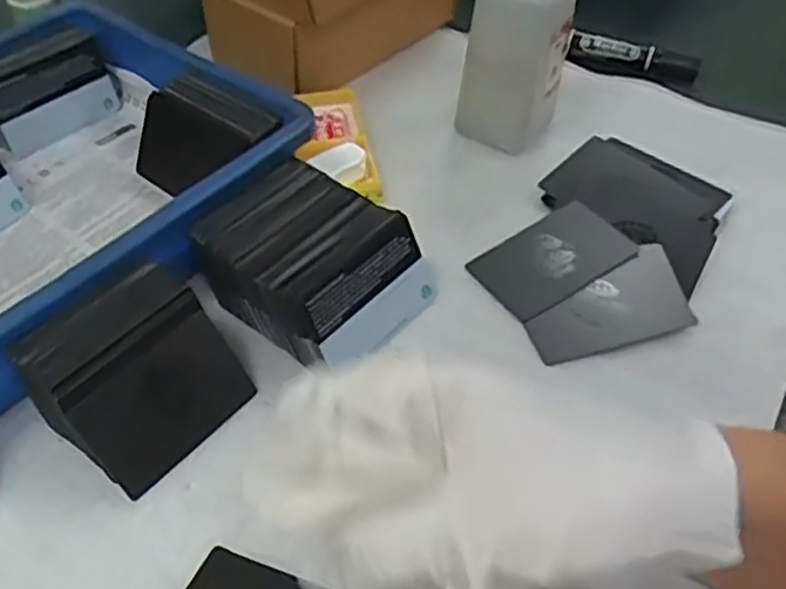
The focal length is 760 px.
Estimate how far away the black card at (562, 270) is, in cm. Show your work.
Endpoints: (493, 297), (610, 224)
Actual size ~ 8.2 cm
Apparent size = sqrt((610 - 493)**2 + (297 - 224)**2) = 138 px
Depth = focal length * actual size / apparent size = 760 * 8.2 / 138 = 45.2 cm
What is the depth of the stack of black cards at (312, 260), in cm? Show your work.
Endpoints: (250, 182), (376, 348)
Actual size ~ 11.5 cm
Apparent size = sqrt((376 - 250)**2 + (348 - 182)**2) = 208 px
Depth = focal length * actual size / apparent size = 760 * 11.5 / 208 = 42.0 cm
